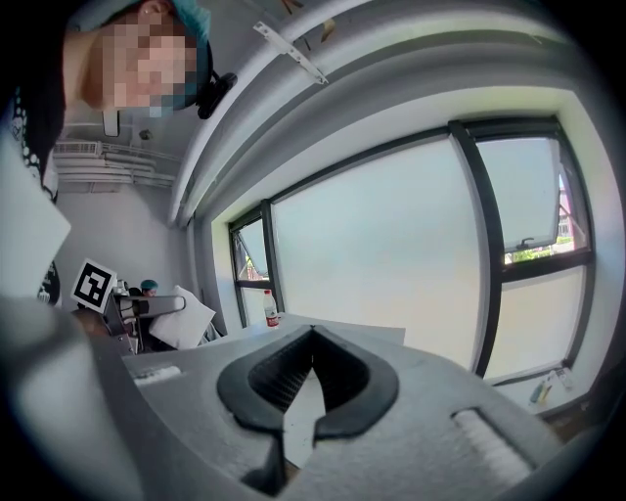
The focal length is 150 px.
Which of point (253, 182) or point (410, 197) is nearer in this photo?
point (410, 197)

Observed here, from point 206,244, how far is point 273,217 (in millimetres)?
1258

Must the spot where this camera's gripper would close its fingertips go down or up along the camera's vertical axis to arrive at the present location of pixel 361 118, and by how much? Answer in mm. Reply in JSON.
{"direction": "up", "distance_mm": 713}

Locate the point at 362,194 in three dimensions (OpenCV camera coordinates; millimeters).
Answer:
(333, -399, 970)

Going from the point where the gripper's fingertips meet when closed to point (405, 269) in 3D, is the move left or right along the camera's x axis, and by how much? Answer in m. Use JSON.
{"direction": "right", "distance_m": 0.572}

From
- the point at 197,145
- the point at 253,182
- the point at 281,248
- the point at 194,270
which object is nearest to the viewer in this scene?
the point at 197,145

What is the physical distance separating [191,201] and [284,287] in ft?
4.830

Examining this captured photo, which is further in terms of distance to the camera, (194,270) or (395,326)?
(194,270)

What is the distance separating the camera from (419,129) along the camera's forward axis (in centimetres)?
61.3

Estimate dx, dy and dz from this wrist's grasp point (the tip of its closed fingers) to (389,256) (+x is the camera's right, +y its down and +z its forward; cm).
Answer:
(48.9, -1.6, 78.3)

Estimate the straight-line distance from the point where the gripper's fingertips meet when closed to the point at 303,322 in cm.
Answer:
77.1

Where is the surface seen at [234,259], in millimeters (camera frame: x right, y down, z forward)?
(-1128, 121, 1921)

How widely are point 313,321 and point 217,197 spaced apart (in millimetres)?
1779

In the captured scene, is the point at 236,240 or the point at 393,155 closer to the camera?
the point at 393,155

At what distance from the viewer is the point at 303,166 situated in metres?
0.969

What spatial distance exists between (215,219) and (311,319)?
172.5 centimetres

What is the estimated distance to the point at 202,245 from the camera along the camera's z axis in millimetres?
2041

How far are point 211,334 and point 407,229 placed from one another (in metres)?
2.188

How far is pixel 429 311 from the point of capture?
29.27 inches

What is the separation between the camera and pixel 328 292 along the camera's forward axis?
1.176m

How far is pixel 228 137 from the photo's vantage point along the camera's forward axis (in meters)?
0.746

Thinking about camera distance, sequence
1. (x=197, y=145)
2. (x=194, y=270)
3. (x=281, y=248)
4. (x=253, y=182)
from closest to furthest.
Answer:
(x=197, y=145), (x=253, y=182), (x=281, y=248), (x=194, y=270)

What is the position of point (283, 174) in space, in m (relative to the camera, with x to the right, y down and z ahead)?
(-0.237, -0.576, 1.026)

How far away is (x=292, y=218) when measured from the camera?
1358 mm

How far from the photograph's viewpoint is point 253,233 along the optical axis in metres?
1.767

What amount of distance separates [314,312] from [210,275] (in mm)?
1599

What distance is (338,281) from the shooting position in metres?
1.113
